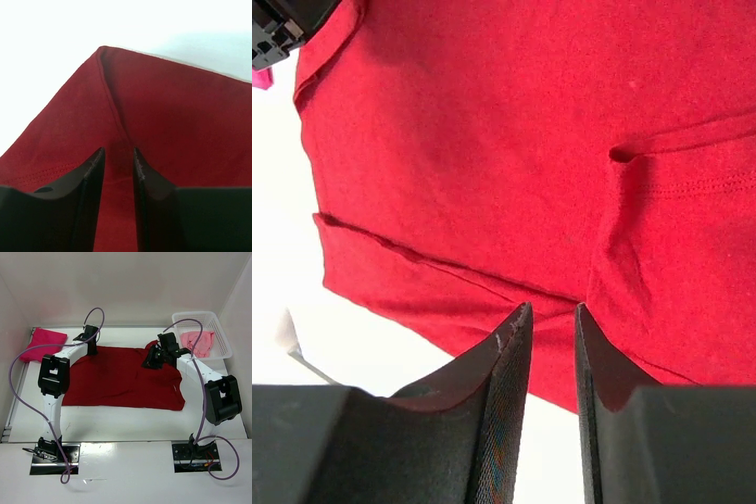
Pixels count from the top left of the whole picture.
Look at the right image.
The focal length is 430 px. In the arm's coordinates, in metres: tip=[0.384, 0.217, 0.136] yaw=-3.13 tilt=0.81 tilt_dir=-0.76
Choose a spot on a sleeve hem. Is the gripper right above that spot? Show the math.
Sleeve hem: at (733, 184)
Going straight down, the gripper lands at: (685, 236)
Offset right in the image ≈ 0.022 m
Offset up in the image ≈ 0.031 m
Image right, in the arm's axes = (cos(yaw), sin(yaw)) = (cos(-3.13), sin(-3.13)) = (-1.000, -0.012)
Image up, in the arm's axes = (-sin(yaw), cos(yaw)) = (0.012, -1.000)
Move = offset right × image right + offset up × image up = 0.022 × (-1.000, -0.012) + 0.031 × (0.012, -1.000) = (-0.022, -0.031) m
Target = tip + move = (0.384, 0.217) + (-0.022, -0.031) = (0.362, 0.186) m
Distance to move = √((-0.022)² + (-0.031)²) = 0.038 m
Lined up (within 0.02 m)? 0.038 ≥ 0.02, so no
